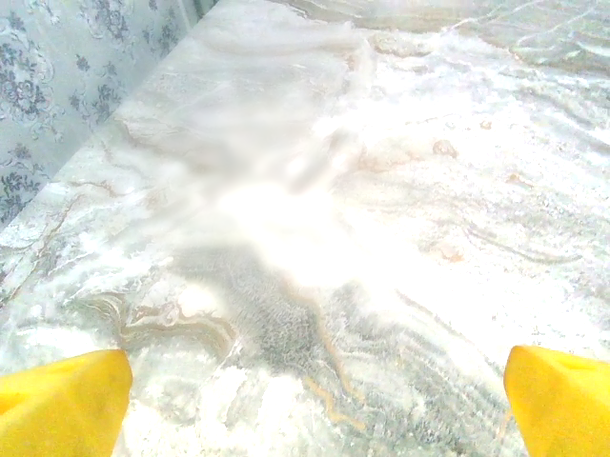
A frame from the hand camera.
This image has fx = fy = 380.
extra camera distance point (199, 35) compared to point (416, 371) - 20 centimeters
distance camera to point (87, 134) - 33 centimeters
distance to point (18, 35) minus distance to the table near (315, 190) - 5 centimeters
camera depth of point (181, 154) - 24 centimeters
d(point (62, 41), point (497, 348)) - 36 centimeters
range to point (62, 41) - 29 centimeters
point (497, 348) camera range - 14 centimeters
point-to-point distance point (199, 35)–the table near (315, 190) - 23 centimeters
